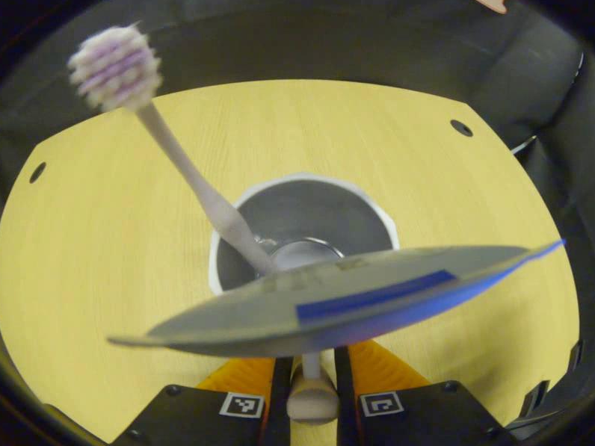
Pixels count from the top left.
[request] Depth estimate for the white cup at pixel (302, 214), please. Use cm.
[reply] 15.4 cm.
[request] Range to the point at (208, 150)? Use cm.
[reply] 30.1 cm.
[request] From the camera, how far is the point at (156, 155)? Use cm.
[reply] 29.1 cm.
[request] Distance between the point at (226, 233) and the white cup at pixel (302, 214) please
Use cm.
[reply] 6.1 cm.
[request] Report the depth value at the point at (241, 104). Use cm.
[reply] 36.0 cm.
